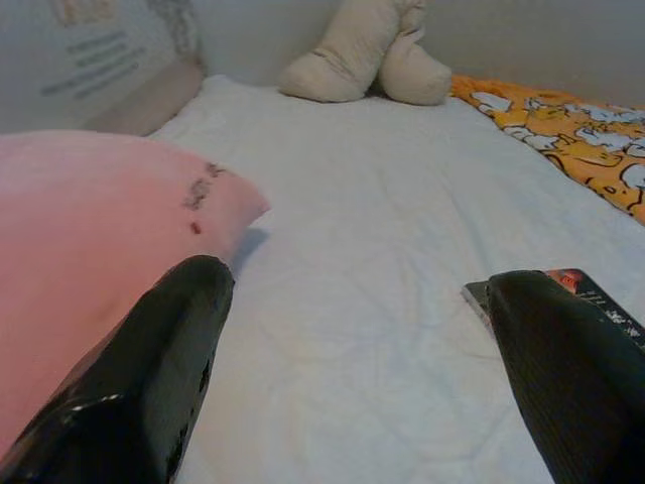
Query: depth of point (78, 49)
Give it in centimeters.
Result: The depth is 58.5 centimeters.
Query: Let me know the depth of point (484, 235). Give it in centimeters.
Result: The depth is 53.2 centimeters.
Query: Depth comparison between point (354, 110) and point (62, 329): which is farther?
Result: Farther: point (354, 110)
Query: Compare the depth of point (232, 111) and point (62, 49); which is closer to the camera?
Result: Point (62, 49).
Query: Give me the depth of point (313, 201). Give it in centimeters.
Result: Around 57.4 centimeters.
